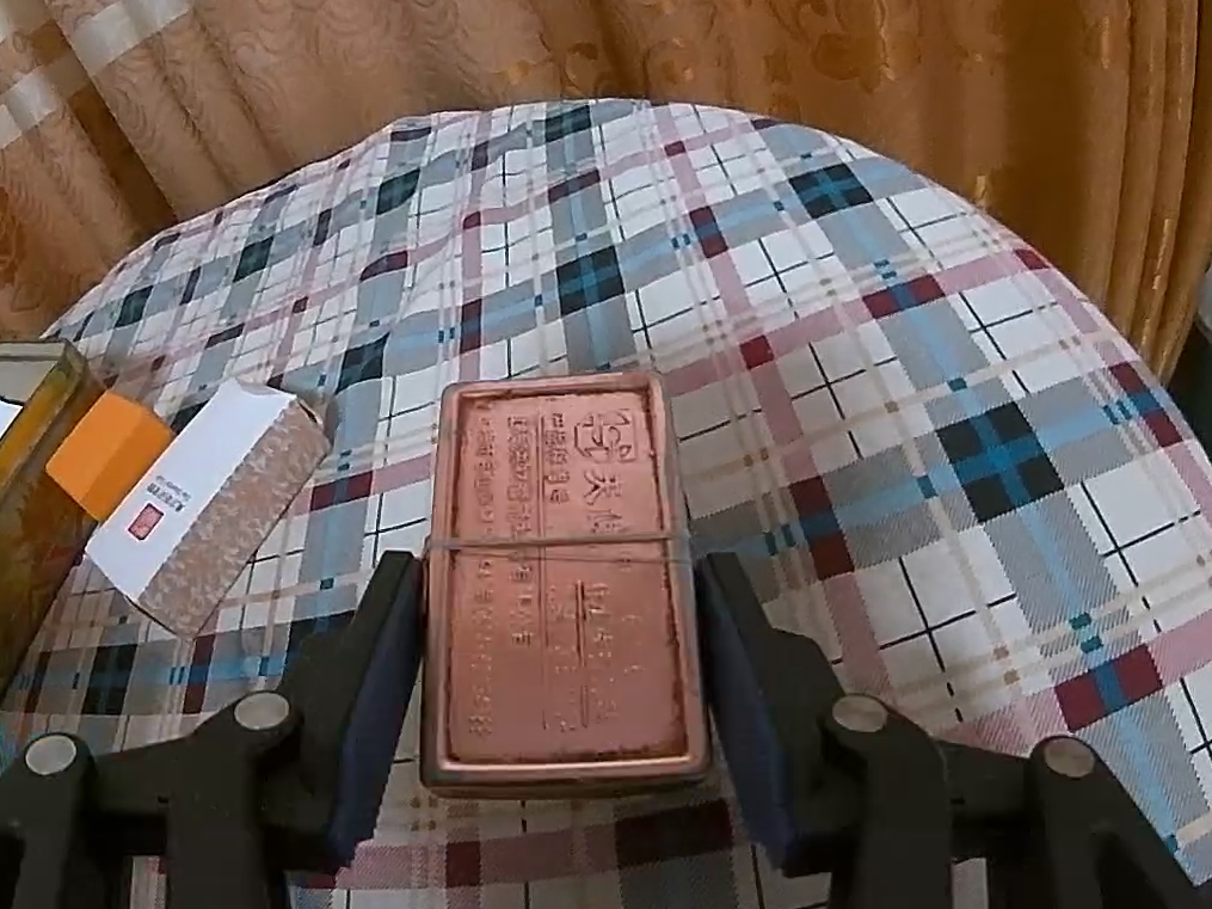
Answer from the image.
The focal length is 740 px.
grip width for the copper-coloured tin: 4.0 centimeters.
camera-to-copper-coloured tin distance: 10.4 centimeters.
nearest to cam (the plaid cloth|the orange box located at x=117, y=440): The plaid cloth.
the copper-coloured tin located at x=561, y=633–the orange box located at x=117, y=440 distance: 16.9 centimeters.
